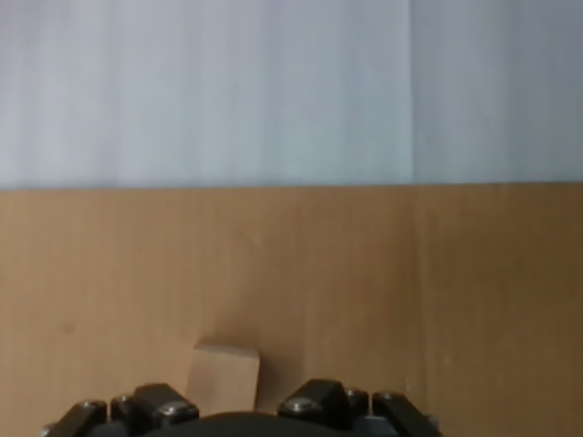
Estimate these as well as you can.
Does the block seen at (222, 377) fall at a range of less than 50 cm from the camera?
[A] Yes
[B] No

[A]

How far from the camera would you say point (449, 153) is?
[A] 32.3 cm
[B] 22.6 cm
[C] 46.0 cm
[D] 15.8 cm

[A]

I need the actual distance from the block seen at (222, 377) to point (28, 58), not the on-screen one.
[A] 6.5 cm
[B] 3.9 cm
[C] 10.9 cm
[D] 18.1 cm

[D]

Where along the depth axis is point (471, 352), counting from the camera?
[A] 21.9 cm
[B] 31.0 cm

[B]

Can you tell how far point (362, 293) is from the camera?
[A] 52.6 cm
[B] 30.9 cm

[B]

